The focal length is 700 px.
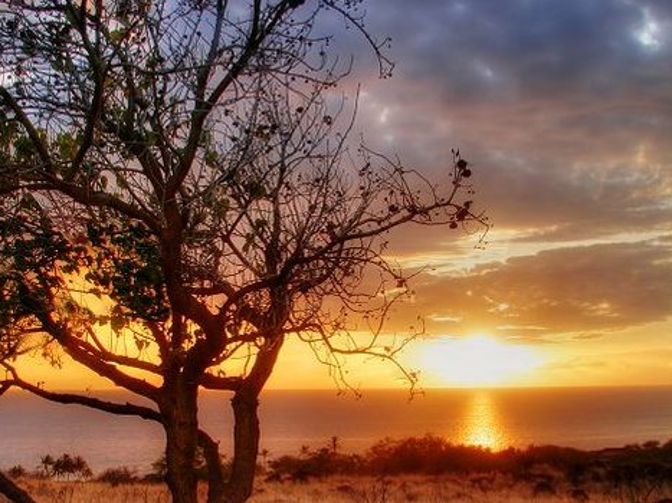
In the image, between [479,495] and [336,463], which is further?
[336,463]

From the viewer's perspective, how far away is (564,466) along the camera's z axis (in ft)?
111

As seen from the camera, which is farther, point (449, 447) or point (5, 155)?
point (449, 447)

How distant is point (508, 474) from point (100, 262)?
30.0m

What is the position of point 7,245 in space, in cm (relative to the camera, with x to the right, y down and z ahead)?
(-267, -5, 550)

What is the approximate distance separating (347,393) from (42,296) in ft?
9.91

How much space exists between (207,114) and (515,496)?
22223mm

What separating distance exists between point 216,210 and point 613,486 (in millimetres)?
24369

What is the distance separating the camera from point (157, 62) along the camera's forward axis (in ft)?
18.2

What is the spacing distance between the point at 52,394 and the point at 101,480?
2564 cm

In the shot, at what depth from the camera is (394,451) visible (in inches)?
1487

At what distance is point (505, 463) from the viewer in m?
35.9

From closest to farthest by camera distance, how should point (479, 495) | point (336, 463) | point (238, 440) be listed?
point (238, 440) → point (479, 495) → point (336, 463)

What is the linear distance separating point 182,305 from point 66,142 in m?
1.69

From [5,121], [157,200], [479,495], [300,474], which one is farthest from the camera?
[300,474]

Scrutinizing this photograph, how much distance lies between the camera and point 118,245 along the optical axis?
5.98 meters

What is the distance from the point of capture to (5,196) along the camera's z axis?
5.64m

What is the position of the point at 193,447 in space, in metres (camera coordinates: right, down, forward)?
(-1.39, 1.91, 6.62)

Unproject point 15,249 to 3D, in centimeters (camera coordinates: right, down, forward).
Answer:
(-268, -2, 564)

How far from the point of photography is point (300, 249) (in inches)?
237

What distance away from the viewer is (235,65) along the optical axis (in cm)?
554

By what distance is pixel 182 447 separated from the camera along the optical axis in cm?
655

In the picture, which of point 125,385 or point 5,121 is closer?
point 5,121
